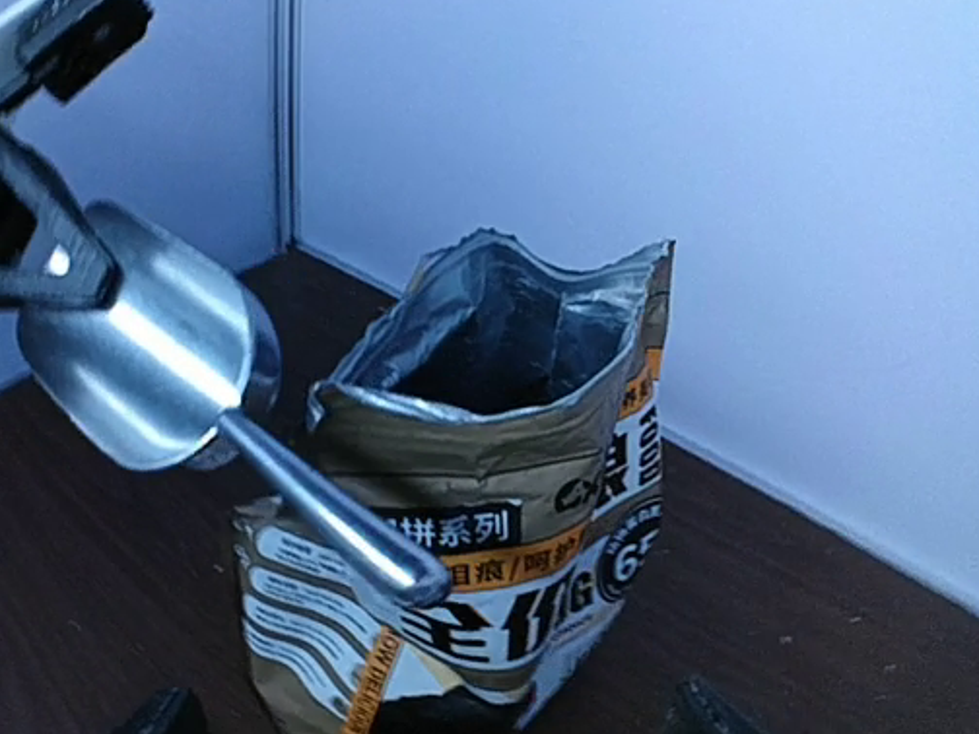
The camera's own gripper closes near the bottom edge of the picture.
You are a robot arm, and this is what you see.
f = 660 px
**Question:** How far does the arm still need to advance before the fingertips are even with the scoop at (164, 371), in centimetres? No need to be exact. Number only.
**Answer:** 9

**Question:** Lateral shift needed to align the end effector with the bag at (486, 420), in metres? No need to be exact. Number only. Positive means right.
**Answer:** 0.02

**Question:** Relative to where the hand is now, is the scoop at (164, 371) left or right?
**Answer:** left

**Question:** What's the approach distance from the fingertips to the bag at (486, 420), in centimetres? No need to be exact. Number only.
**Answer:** 11

